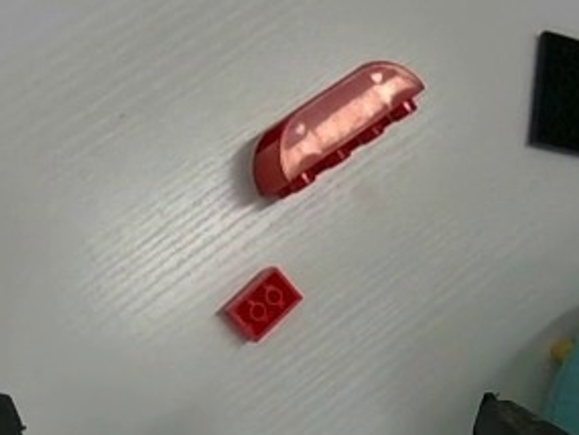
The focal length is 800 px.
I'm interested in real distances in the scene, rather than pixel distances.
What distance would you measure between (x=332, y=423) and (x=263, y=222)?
0.263 feet

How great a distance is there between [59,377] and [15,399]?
0.054 ft

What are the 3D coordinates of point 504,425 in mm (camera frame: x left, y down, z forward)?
(-35, 34, 127)

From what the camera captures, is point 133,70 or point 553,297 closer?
point 133,70

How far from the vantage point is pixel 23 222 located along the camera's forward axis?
27.0cm

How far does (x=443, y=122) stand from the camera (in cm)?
32.6

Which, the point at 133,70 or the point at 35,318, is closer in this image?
the point at 35,318

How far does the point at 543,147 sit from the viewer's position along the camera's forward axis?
0.34 metres

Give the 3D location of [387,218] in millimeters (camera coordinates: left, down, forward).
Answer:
(-38, 1, 313)

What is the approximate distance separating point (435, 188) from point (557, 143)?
0.195 ft

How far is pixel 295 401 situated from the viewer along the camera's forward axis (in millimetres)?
292

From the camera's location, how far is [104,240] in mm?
278

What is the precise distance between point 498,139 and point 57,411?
0.20 metres

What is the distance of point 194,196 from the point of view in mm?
290

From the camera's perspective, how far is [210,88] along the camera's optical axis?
29.7 cm

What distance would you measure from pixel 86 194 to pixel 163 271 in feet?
0.12

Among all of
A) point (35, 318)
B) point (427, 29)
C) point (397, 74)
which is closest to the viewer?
point (35, 318)

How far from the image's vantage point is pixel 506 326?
0.32 metres

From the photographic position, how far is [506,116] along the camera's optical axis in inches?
13.22

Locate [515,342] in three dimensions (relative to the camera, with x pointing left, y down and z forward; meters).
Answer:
(-0.093, 0.052, 0.325)

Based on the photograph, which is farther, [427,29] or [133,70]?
[427,29]

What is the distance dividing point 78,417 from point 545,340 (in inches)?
7.52

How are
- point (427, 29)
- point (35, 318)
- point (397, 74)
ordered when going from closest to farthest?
1. point (35, 318)
2. point (397, 74)
3. point (427, 29)
